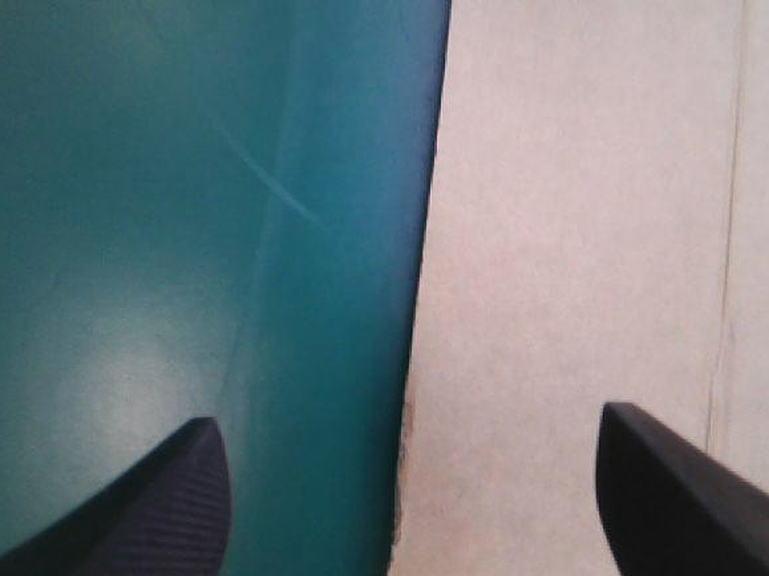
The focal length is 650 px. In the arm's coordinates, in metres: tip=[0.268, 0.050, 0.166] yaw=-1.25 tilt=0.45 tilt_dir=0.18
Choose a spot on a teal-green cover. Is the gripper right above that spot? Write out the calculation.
Teal-green cover: at (144, 201)
Going straight down, the gripper lands at: (390, 407)
Error right in the picture ≈ -0.079 m
Error up in the picture ≈ 0.070 m
Picture right, in the arm's axes = (cos(yaw), sin(yaw)) = (cos(-1.25), sin(-1.25)) = (0.315, -0.949)
Picture up, in the arm's axes = (-sin(yaw), cos(yaw)) = (0.949, 0.315)
Move = error right · picture right + error up · picture up = -0.079 · (0.315, -0.949) + 0.070 · (0.949, 0.315) = (0.042, 0.097) m
Target = tip + move = (0.268, 0.050) + (0.042, 0.097) = (0.310, 0.147) m
Distance to move = √(0.042² + 0.097²) = 0.106 m
Lined up (within 0.02 m)? 0.106 ≥ 0.02, so no
